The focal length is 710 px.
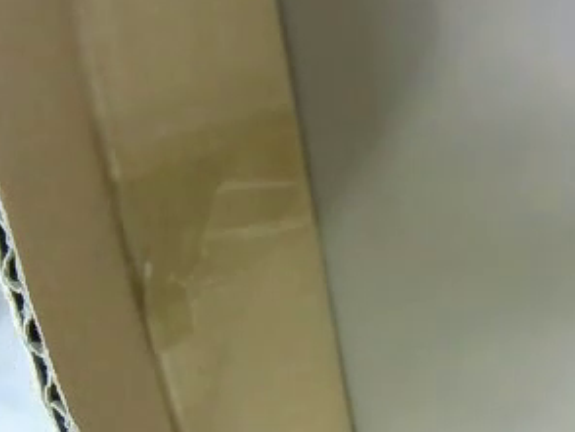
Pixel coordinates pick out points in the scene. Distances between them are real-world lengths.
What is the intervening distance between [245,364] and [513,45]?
12.7 centimetres

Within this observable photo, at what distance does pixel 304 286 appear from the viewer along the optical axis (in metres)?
0.251

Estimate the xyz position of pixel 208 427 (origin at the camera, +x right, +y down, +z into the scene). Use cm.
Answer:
(-2.1, 5.4, 17.7)

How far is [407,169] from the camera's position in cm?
24.2

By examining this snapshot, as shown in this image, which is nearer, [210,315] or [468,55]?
[210,315]

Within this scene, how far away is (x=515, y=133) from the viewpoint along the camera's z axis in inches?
8.61

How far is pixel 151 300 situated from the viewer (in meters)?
0.162

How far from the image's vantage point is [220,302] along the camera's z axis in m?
0.189

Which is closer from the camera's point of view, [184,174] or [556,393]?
[184,174]

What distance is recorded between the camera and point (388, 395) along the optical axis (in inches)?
10.70

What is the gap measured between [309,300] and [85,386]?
0.127 m

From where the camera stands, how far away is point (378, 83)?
0.783 ft

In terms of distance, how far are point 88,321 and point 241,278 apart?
0.220 ft

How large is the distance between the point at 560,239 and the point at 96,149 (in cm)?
14.9

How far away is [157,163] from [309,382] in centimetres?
10.4

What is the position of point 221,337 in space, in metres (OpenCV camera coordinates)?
(-0.018, 0.032, 0.189)

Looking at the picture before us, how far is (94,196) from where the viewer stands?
0.481 feet

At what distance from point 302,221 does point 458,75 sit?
0.246 ft

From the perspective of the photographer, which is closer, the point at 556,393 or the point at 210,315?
the point at 210,315

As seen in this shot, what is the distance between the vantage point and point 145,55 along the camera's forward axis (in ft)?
0.553

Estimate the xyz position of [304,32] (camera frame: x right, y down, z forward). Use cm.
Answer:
(0.5, -6.5, 24.8)
